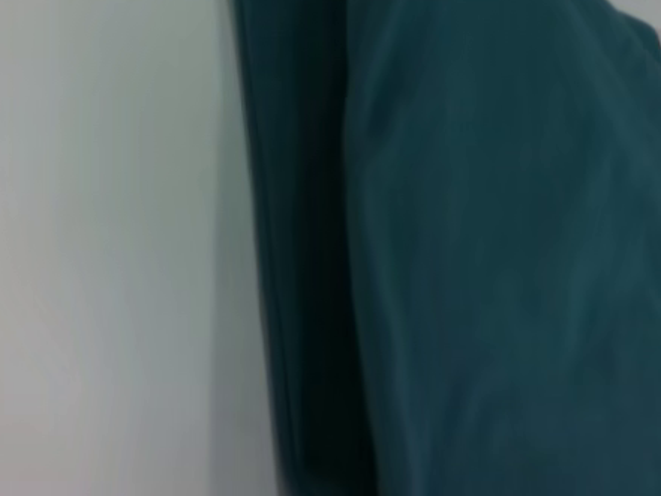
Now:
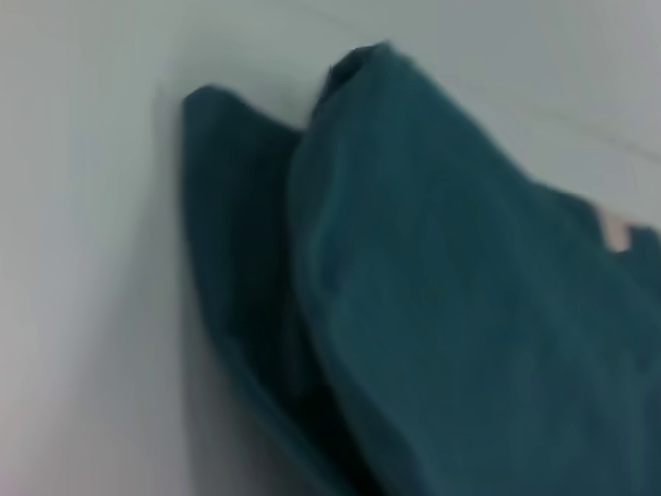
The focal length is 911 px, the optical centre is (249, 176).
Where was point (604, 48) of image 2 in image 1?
out of view
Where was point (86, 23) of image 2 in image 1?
out of view
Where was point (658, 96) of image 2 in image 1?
out of view
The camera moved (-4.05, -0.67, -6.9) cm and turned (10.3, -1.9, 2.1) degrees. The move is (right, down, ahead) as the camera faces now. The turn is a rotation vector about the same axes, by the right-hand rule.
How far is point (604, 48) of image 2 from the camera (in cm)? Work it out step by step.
Match in image 1: out of view, so can't triangulate
Depth by eye: about 53.9 cm
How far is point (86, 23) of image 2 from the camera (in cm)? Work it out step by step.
Match in image 1: out of view, so can't triangulate
Depth by eye: about 32.0 cm
